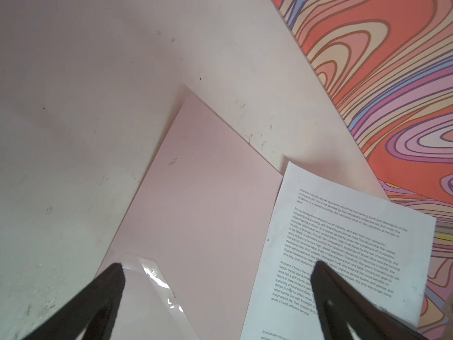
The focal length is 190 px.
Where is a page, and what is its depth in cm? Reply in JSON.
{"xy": [330, 223], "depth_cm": 27.9}
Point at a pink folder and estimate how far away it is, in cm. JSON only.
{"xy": [196, 220], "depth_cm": 20.0}
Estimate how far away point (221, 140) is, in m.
0.223
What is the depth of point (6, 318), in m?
0.119
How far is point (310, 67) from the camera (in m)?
0.352
